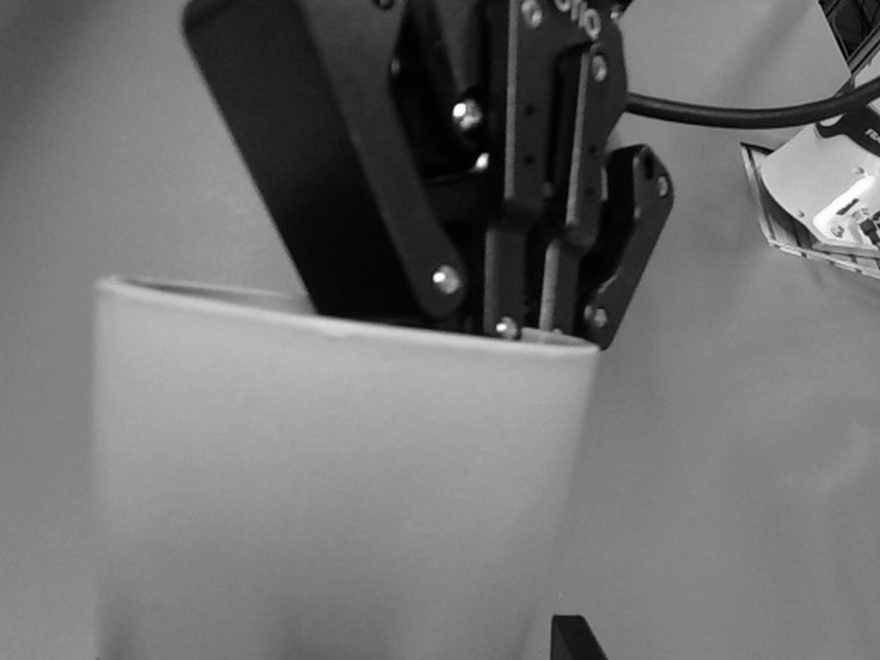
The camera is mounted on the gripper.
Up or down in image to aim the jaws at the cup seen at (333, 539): up
